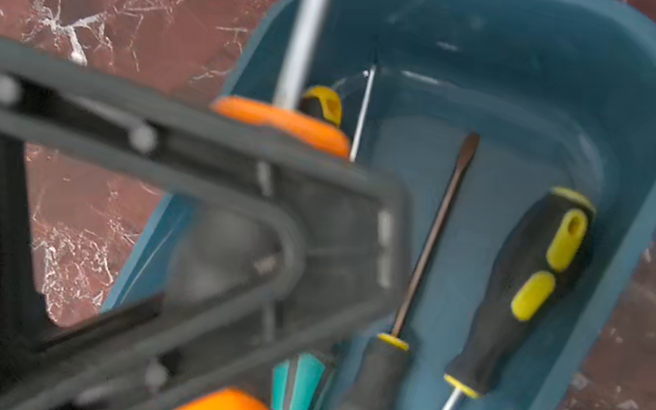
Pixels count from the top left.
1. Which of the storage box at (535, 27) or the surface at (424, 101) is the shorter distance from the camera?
The storage box at (535, 27)
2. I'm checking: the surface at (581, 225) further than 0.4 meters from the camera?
No
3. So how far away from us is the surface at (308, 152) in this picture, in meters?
~0.067 meters
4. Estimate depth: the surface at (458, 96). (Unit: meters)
~0.293 meters
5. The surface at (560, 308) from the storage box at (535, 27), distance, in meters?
~0.101 meters
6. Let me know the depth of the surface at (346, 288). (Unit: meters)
~0.070 meters
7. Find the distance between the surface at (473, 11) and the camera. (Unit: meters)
~0.256 meters
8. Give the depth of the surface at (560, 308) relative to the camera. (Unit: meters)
~0.243 meters
